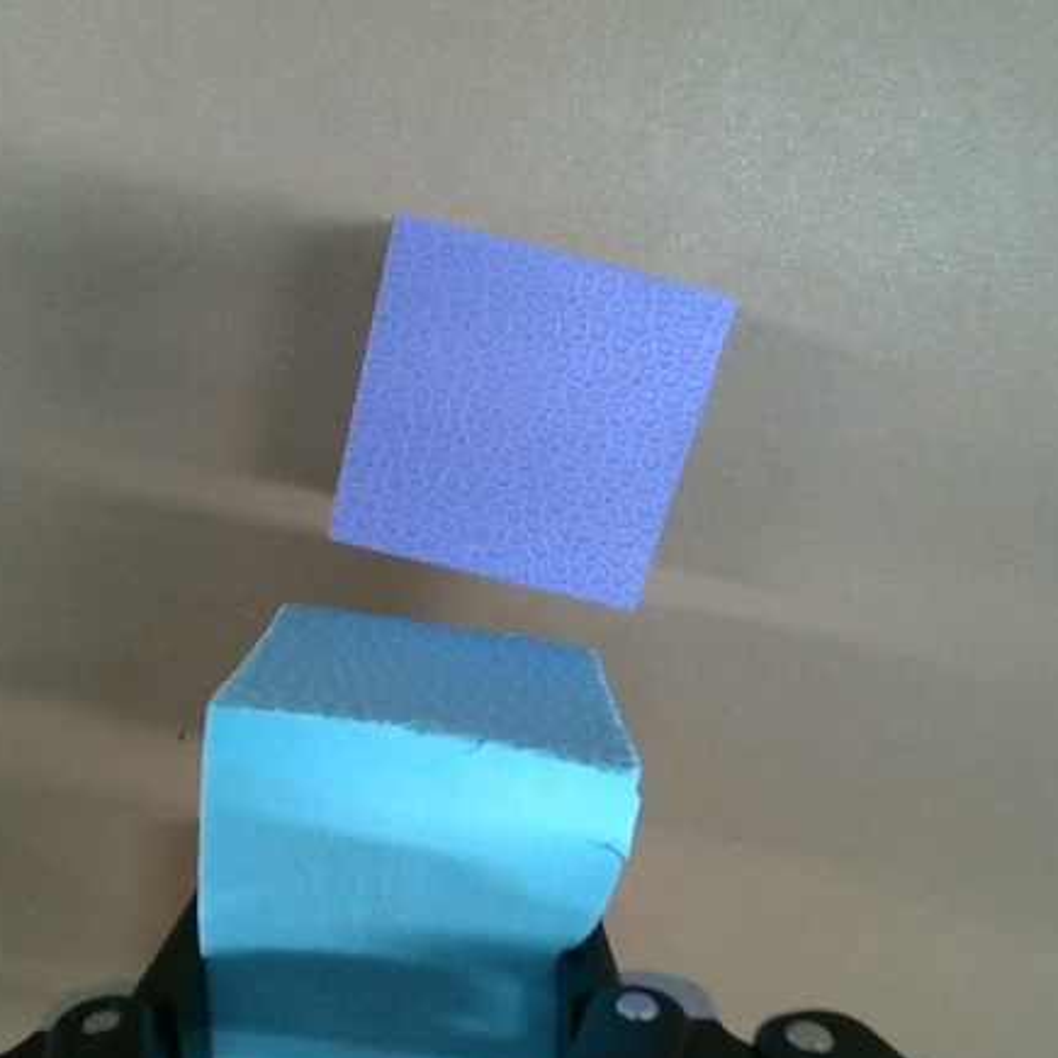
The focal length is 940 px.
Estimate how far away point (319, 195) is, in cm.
21.0
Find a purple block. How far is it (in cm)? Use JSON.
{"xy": [533, 390], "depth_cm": 16.3}
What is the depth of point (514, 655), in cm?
16.2
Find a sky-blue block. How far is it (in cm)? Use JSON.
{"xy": [419, 789], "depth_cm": 12.2}
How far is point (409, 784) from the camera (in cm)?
12.2
